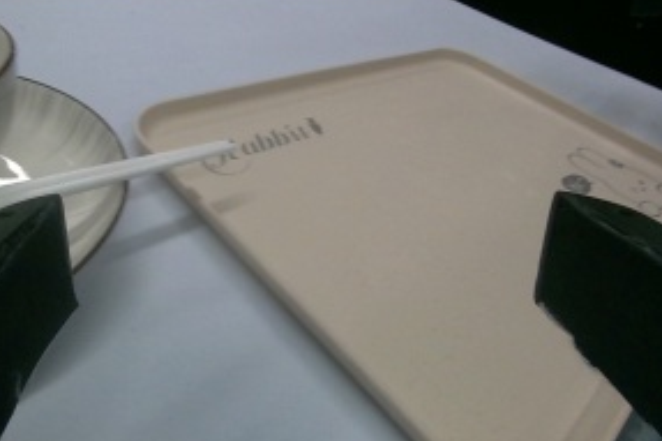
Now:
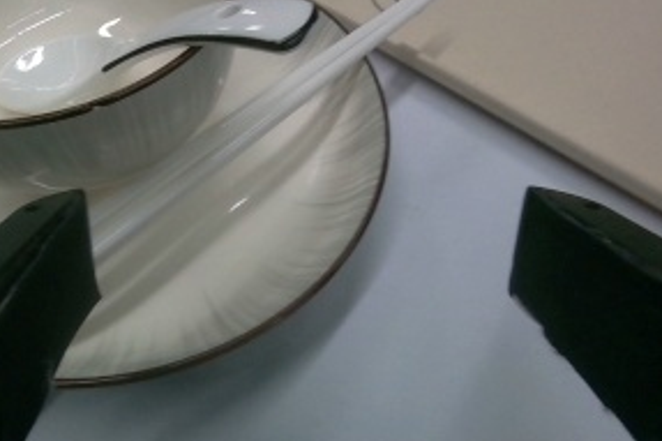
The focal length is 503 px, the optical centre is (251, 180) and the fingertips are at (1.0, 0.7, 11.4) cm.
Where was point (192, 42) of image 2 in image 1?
out of view
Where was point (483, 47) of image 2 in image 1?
[275, 213]
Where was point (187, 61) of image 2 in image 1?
out of view
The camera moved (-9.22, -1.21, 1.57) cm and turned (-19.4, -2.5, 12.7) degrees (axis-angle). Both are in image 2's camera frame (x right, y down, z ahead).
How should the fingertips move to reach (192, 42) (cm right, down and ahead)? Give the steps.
Same point in image 1: out of view, so can't triangulate
Depth ≈ 12.2 cm
Right of the camera = (x − centre x) × depth ÷ focal length = (192 − 251) × 12.2 ÷ 503 = -1.4 cm
Down from the camera = (y − centre y) × depth ÷ focal length = (42 − 180) × 12.2 ÷ 503 = -3.3 cm
Offset = (right, down, depth) − fingertips = (-1.4, -3.3, 12.2) − (1.0, 0.7, 11.4) = (-2.4, -4.0, 0.8) cm
Between the fingers? no
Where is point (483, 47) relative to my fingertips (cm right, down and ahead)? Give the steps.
Same point in image 1: (275, 213)
Lens distortion: small
With the camera's turn undone = (275, 213) rotated by (19.4, 2.5, -12.7) degrees = (286, 31)
Shift in x = 286 − 483 = -197 px
Pixels from centre = 286 − 251 = 35 px
Depth = (focal length × move right − pixels from centre × move ahead) ÷ shift = (503 × (-9.22) − 35 × 1.57) ÷ (-197) = (-4637.66 − 54.95) ÷ (-197) = -4692.61 ÷ (-197) = 23.8 cm
Right of the camera = (x − centre x) × depth ÷ focal length = (483 − 251) × 23.8 ÷ 503 = 11.0 cm
Down from the camera = (y − centre y) × depth ÷ focal length = (47 − 180) × 23.8 ÷ 503 = -6.3 cm
Offset = (right, down, depth) − fingertips = (11.0, -6.3, 23.8) − (1.0, 0.7, 11.4) = (10.0, -7.0, 12.4) cm
Between the fingers? no
